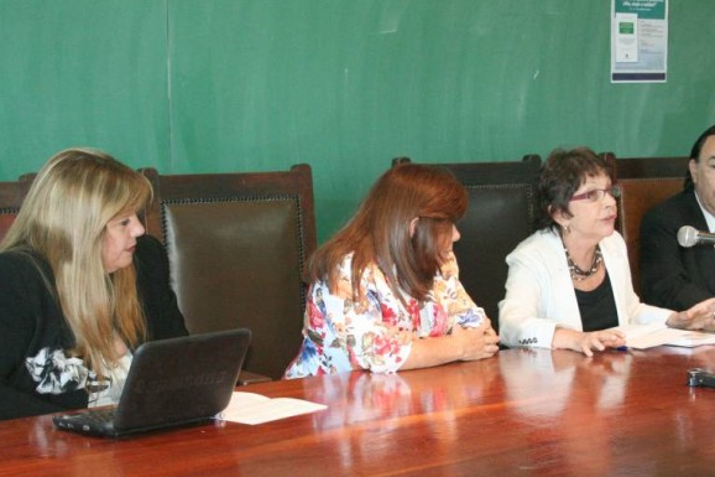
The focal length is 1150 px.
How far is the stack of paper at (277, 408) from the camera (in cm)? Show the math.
Opposite edges: (231, 396), (327, 408)
Actual size: about 17.8 cm
Size in the image = sqrt((327 - 231)^2 + (408 - 396)^2) = 97 px
Depth = focal length * actual size / size in the image = 1150 * 17.8 / 97 = 211.0 cm
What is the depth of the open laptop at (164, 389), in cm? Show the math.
Opposite edges: (52, 418), (234, 389)
Actual size: about 31.1 cm
Size in the image = sqrt((234 - 52)^2 + (418 - 389)^2) = 184 px
Depth = focal length * actual size / size in the image = 1150 * 31.1 / 184 = 194.4 cm
